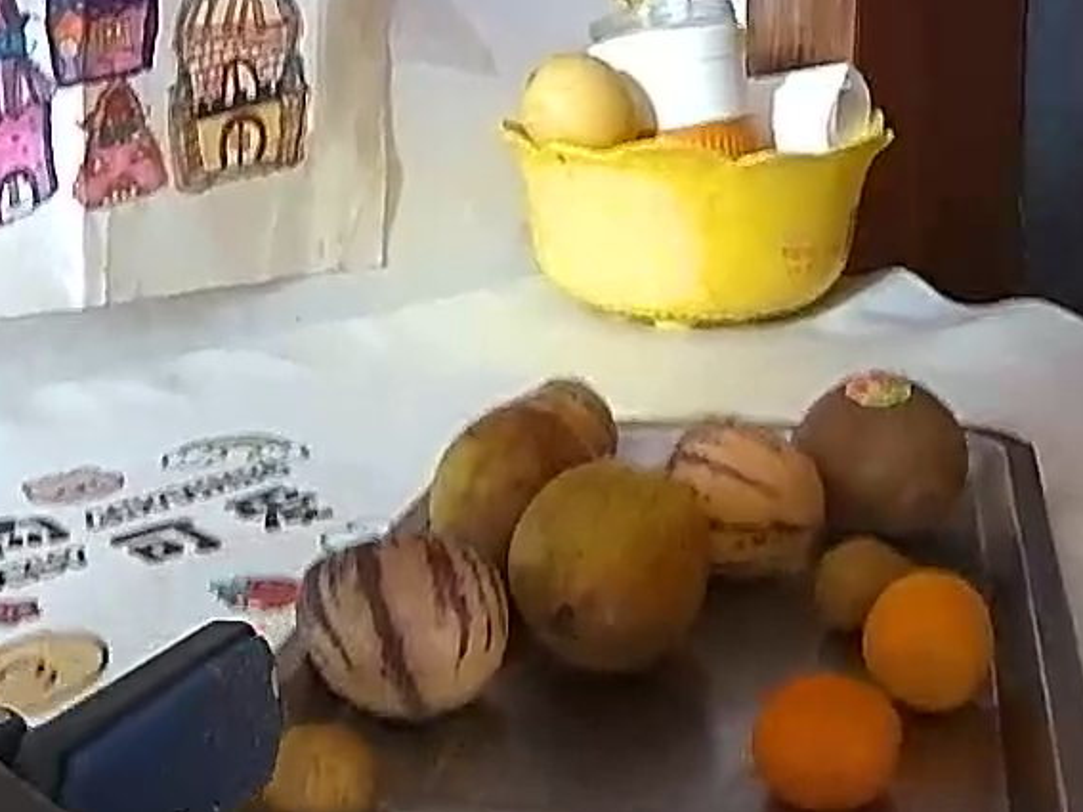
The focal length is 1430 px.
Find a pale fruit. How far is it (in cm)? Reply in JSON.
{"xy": [579, 104], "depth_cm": 68.6}
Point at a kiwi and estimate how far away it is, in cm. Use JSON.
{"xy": [879, 451], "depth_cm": 44.5}
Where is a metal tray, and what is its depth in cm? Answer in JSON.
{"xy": [1028, 694], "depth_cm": 33.4}
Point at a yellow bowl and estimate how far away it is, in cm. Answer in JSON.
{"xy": [698, 218], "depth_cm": 69.6}
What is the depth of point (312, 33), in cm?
69.7
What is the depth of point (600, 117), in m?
0.689
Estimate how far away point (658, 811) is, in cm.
30.7
